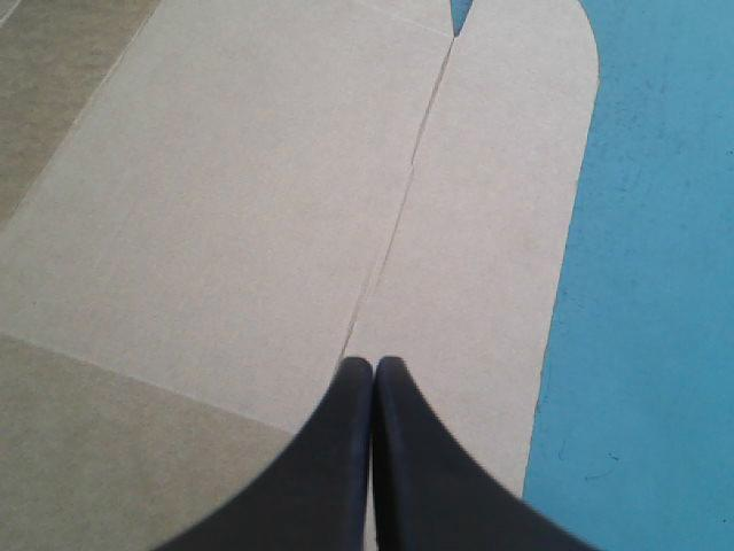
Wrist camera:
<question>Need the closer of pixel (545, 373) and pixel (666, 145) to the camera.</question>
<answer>pixel (545, 373)</answer>
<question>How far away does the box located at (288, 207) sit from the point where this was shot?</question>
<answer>about 32.3 cm</answer>
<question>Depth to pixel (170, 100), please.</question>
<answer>about 34.5 cm</answer>
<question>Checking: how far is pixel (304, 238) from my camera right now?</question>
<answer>about 31.6 cm</answer>
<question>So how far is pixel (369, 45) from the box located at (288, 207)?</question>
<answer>about 13.4 cm</answer>
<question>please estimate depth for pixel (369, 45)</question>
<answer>about 38.0 cm</answer>
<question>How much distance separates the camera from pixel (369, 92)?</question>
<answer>about 36.5 cm</answer>
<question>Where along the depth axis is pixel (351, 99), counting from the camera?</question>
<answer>about 36.1 cm</answer>
